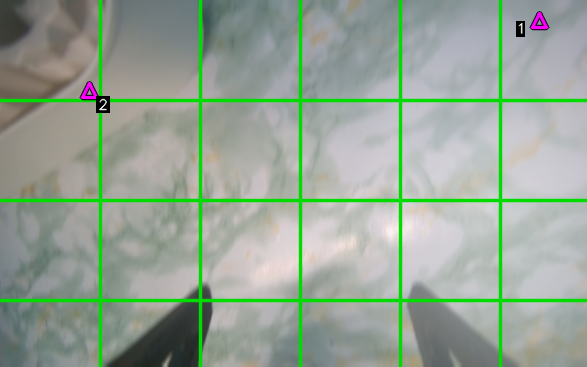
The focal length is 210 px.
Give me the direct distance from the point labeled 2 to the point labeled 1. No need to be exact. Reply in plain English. Measured point to point, the point labeled 2 and the point labeled 1 are 0.26 m apart.
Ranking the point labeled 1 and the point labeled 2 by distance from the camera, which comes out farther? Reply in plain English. Between the point labeled 2 and the point labeled 1, the one that lies farther from the camera is the point labeled 1.
